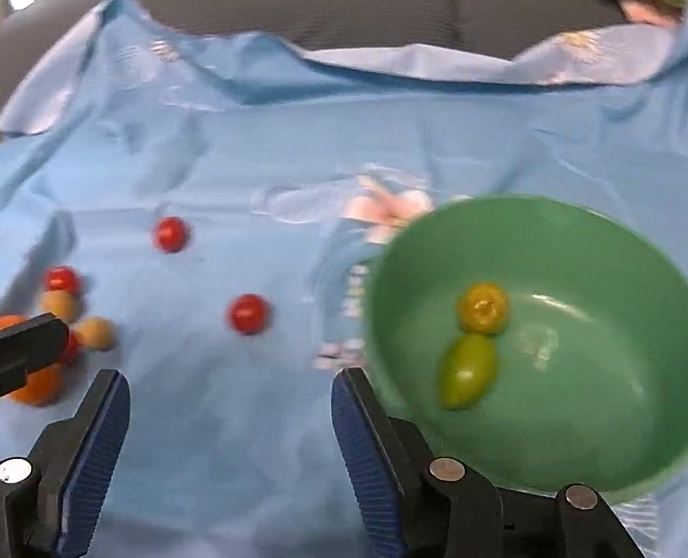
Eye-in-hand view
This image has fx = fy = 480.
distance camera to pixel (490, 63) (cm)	54.6
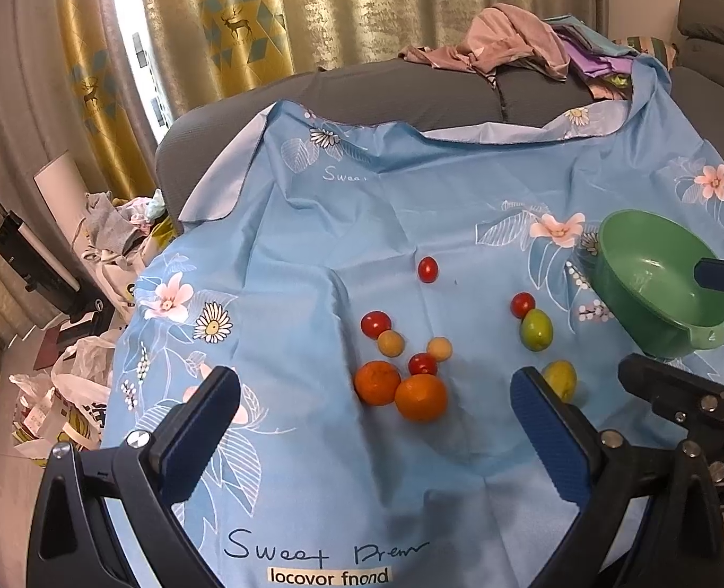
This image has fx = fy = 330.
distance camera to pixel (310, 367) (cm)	32.4
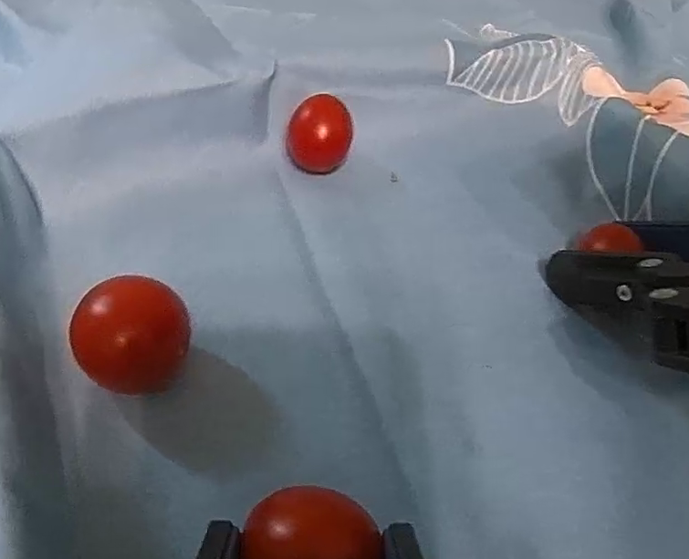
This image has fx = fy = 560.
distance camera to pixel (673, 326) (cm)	11.5
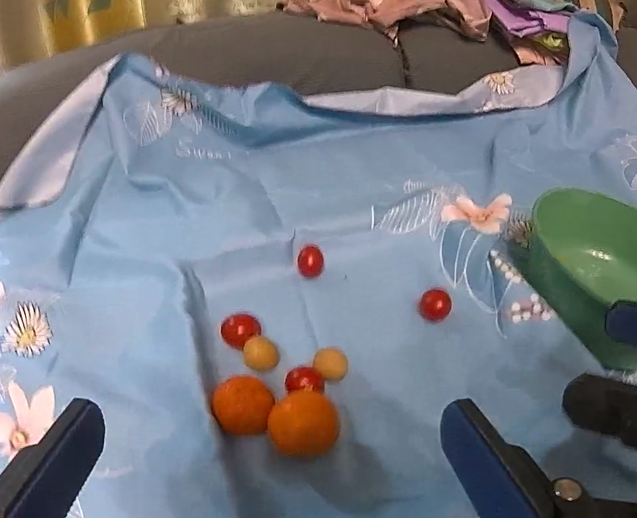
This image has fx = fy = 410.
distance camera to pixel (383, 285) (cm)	37.0
